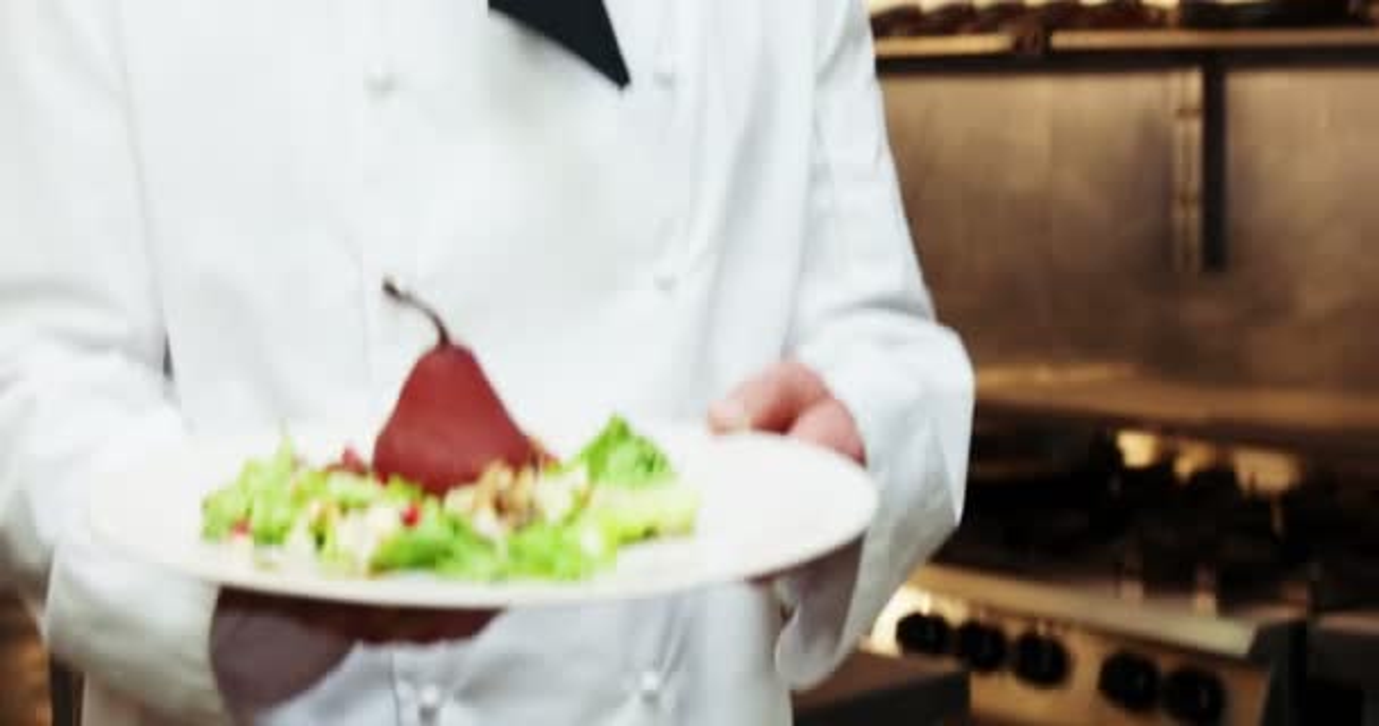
**Question:** quick q: the food on plate near (452, 493) under 2 m from the cam?
**Answer:** Yes

**Question:** The poached red pear near (447, 418) is how far from the camera? Give it in meters.
**Answer:** 1.3 m

**Question:** Report the depth value at the white plate near (724, 545). Give it in meters.
**Answer:** 1.3 m

**Question:** What is the distance between the camera and pixel (876, 352)? Give it in meters.
**Answer:** 1.6 m

**Question:** So how far away from us is pixel (590, 234) in this picture? Give it in meters.
**Answer:** 1.5 m

**Question:** Is pixel (822, 53) farther from the camera than pixel (701, 450), or is it the other way around?
**Answer:** Pixel (822, 53)

**Question:** So how far is the poached red pear near (447, 418) from pixel (876, 352)? Give it in meters.
**Answer:** 0.3 m

